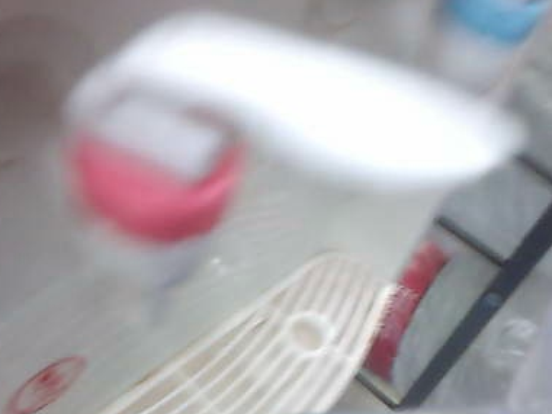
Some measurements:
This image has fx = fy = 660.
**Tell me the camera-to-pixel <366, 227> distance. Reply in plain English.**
Looks like 0.321 metres.

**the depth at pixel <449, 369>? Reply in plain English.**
Roughly 0.636 metres.

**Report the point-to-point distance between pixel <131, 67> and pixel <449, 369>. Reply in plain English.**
Looks like 0.608 metres.

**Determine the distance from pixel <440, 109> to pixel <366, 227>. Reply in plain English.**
roughly 0.242 metres

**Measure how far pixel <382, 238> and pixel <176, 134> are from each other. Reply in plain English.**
About 0.240 metres, straight-line.

